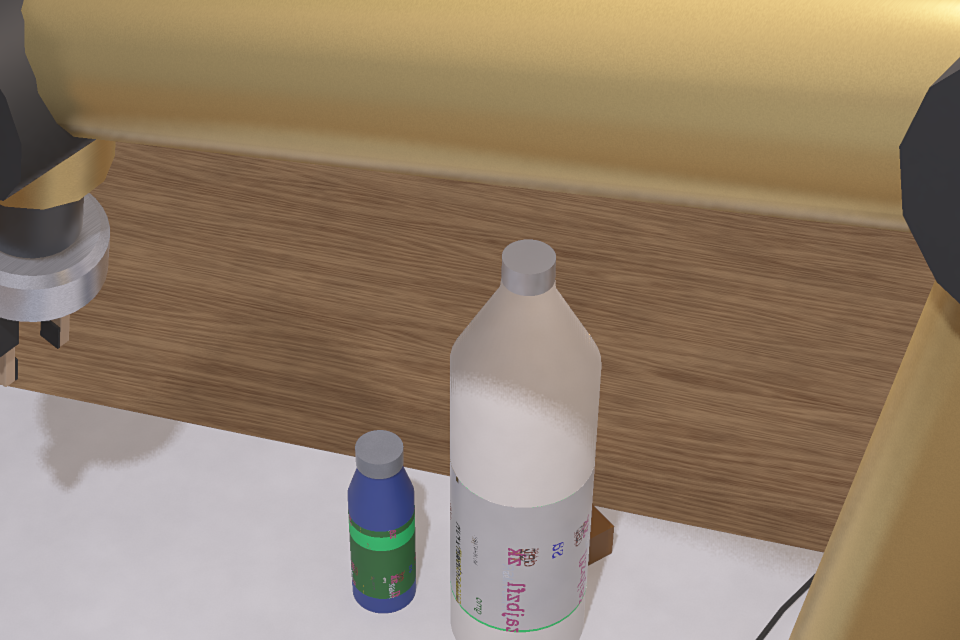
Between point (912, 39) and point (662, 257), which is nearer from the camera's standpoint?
point (912, 39)

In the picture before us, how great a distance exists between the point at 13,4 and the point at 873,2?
16.30 inches

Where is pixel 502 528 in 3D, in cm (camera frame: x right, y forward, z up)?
(1.3, 116.5, -12.4)

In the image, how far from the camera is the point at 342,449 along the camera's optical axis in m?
2.567

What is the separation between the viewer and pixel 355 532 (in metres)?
1.247

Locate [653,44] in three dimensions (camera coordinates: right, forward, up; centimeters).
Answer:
(5.7, 63.9, 9.0)

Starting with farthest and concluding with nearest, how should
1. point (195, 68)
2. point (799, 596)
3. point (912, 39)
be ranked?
point (799, 596) > point (195, 68) > point (912, 39)

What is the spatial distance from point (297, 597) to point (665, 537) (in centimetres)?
25.5

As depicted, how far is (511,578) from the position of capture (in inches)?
47.00

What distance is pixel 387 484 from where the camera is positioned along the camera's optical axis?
3.996 feet

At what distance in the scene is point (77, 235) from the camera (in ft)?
3.277

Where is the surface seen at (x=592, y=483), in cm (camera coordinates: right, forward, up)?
(6.8, 118.4, -9.9)

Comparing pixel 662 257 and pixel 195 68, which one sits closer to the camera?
pixel 195 68

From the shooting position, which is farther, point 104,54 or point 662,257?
point 662,257

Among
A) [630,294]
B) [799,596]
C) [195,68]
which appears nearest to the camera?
[195,68]

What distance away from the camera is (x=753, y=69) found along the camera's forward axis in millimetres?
614

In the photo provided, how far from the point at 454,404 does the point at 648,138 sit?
50.6 cm

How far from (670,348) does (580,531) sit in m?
1.542

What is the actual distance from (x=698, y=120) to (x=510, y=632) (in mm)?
656

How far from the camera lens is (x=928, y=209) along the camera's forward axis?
56.8 cm

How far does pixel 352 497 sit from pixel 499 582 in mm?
110

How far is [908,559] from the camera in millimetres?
680

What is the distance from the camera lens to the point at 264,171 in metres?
3.011
